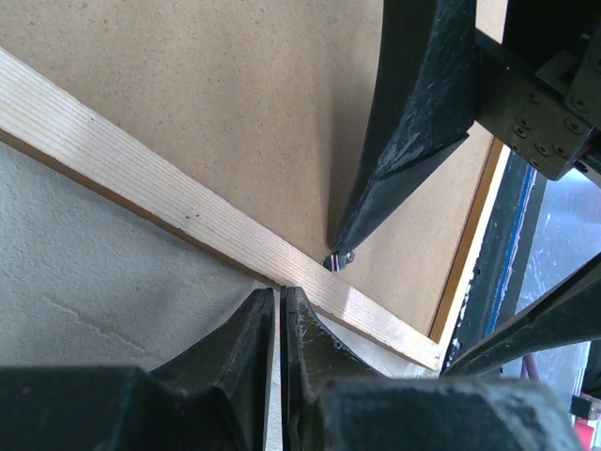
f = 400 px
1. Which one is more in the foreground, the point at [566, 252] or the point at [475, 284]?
the point at [475, 284]
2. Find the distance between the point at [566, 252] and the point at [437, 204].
approximately 359 mm
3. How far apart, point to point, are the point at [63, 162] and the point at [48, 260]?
approximately 27 mm
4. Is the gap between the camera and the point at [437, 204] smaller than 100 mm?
no
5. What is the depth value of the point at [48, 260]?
approximately 106 mm
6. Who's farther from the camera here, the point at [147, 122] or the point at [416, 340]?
the point at [416, 340]
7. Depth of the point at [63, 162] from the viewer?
approximately 101 mm
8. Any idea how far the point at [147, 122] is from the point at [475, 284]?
approximately 278 mm
